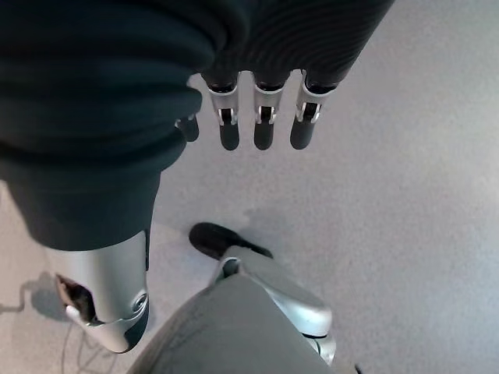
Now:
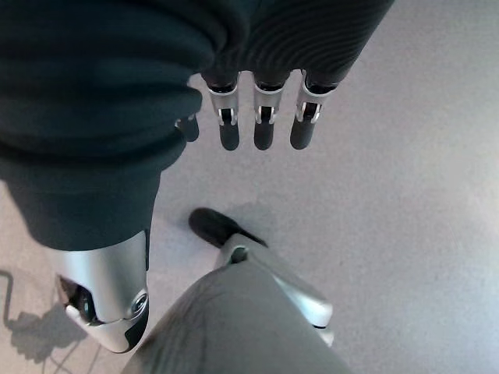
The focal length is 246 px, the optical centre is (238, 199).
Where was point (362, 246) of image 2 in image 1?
[369, 242]
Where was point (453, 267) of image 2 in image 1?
[469, 253]
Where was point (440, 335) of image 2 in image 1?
[466, 326]
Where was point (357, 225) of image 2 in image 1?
[361, 221]
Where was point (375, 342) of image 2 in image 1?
[398, 342]
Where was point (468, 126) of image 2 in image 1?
[462, 106]
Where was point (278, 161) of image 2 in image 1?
[272, 166]
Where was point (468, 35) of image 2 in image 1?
[448, 16]
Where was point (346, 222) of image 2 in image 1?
[350, 219]
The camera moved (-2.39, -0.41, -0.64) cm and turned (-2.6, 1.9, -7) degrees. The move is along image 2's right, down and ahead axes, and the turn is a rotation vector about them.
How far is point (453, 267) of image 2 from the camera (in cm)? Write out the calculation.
In image 1: (469, 253)
Lens distortion: small
With the camera's turn undone = (469, 253) rotated by (2.6, -1.9, 7) degrees = (445, 266)
Disparity in x = 445 - 453 = -8 px, too small to triangulate
Depth by eye: about 56.6 cm
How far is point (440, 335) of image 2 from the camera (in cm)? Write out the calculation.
In image 1: (466, 326)
Lens distortion: small
With the camera's turn undone = (466, 326) rotated by (2.6, -1.9, 7) degrees = (431, 334)
Disparity in x = 431 - 440 = -9 px, too small to triangulate
Depth by eye: about 55.1 cm
